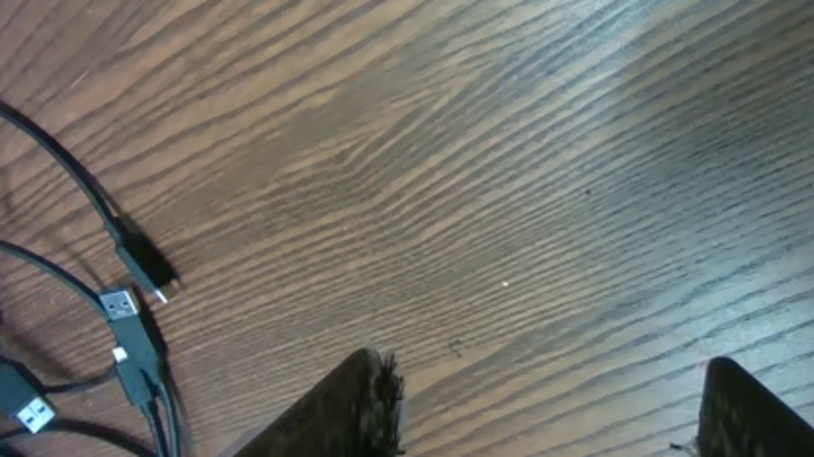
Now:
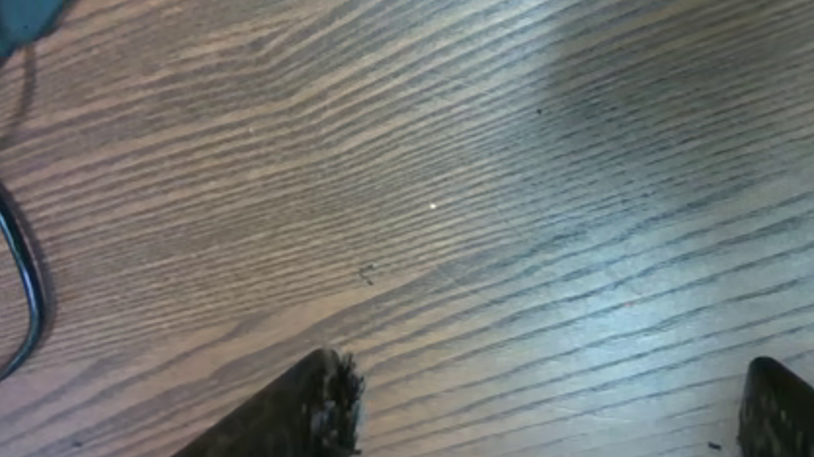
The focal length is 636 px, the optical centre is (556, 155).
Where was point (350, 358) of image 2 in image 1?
[450, 424]
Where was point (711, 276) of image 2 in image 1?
[777, 334]
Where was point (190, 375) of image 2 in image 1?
hidden
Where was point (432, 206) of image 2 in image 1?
[504, 283]
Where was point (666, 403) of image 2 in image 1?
out of view
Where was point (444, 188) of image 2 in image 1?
[513, 267]
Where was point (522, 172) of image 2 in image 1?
[580, 248]
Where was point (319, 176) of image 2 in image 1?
[405, 264]
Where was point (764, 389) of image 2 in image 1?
on the gripper
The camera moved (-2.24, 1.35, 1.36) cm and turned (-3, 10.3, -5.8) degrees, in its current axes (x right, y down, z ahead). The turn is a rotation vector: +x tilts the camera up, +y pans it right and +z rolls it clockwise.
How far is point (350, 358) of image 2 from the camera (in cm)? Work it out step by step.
In image 1: (450, 424)
Lens distortion: small
Without the rotation = (450, 424) rotated by (3, -10.3, 5.8) degrees = (305, 380)
Disparity in x = 305 - 350 = -45 px
Pixels from centre = 305 - 556 = -251 px
Depth = (focal length * move right - pixels from centre * move ahead) / disparity = (636 * (-2.24) - (-251) * 1.36) / (-45) = (-1424.64 - (-341.36)) / (-45) = -1083.28 / (-45) = 24.1 cm
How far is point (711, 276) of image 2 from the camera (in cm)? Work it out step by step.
In image 1: (777, 334)
Lens distortion: small
Without the rotation = (777, 334) rotated by (3, -10.3, 5.8) degrees = (637, 306)
Disparity in x = 637 - 711 = -74 px
Pixels from centre = 637 - 556 = 81 px
Depth = (focal length * move right - pixels from centre * move ahead) / disparity = (636 * (-2.24) - 81 * 1.36) / (-74) = (-1424.64 - 110.16) / (-74) = -1534.8 / (-74) = 20.7 cm
